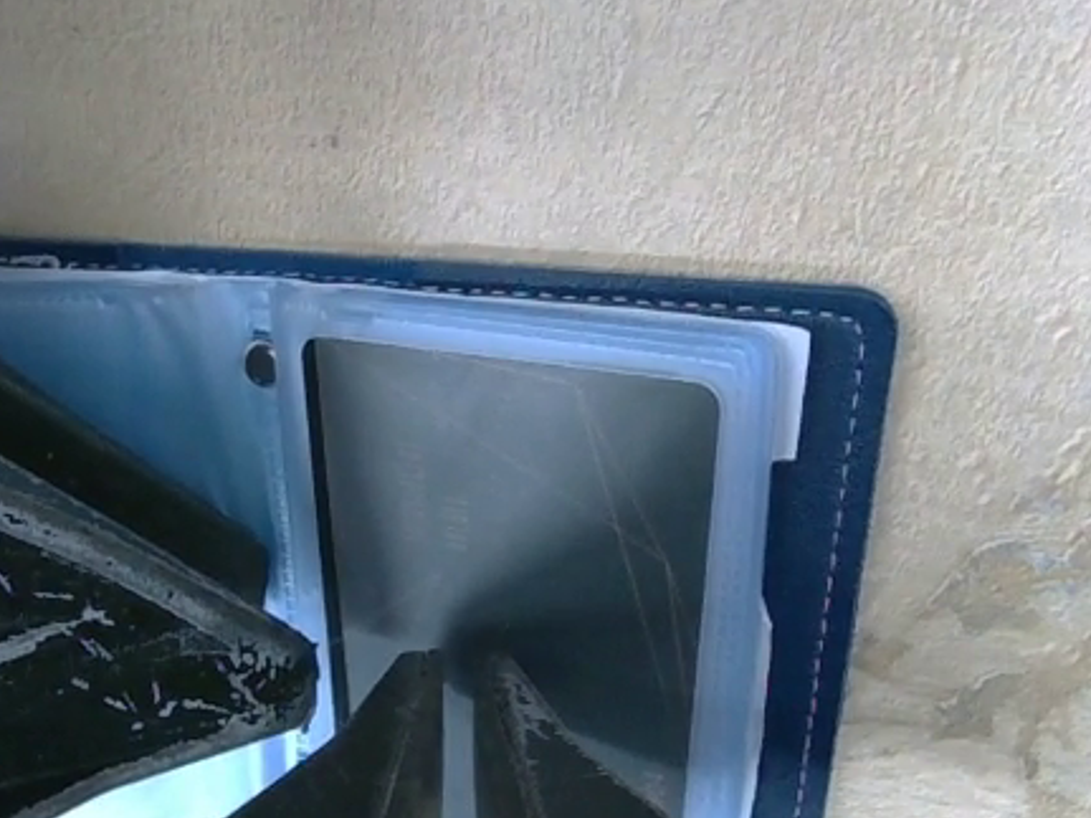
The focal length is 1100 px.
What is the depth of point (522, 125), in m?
0.13
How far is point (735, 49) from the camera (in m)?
0.12
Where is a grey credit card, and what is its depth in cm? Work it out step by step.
Pixel: (512, 474)
Edge pixels: (326, 559), (701, 598)
Size in the image = √((701 − 326)² + (598 − 559)²) = 377 px
Real size ≈ 5.3 cm
Depth = focal length × real size ÷ size in the image = 1100 × 5.3 ÷ 377 = 15.5 cm
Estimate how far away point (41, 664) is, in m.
0.12
